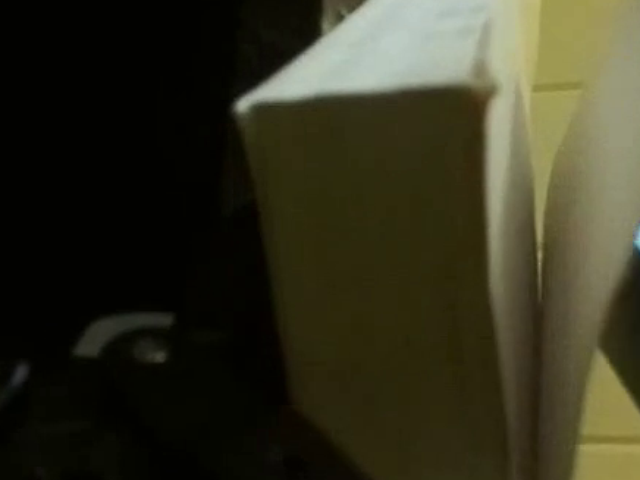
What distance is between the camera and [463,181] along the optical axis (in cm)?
11.0

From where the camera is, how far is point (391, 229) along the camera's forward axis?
0.372 ft

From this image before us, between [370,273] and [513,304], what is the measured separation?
0.020m

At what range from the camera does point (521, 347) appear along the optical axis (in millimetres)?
131

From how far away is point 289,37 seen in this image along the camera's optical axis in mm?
189

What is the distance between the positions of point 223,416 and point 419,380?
0.026 m

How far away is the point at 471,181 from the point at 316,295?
21 mm

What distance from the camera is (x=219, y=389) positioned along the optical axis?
11.5cm

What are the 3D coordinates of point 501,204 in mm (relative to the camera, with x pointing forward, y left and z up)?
(120, -20, 4)

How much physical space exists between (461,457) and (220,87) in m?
0.130

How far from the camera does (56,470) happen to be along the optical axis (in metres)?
0.115

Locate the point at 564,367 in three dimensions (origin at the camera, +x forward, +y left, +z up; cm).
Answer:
(13.3, -2.9, -1.5)

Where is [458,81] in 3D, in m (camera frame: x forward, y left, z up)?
(0.108, -0.014, 0.016)

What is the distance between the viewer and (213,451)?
0.097 metres

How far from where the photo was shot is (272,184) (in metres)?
0.114

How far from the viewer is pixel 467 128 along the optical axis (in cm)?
10.8
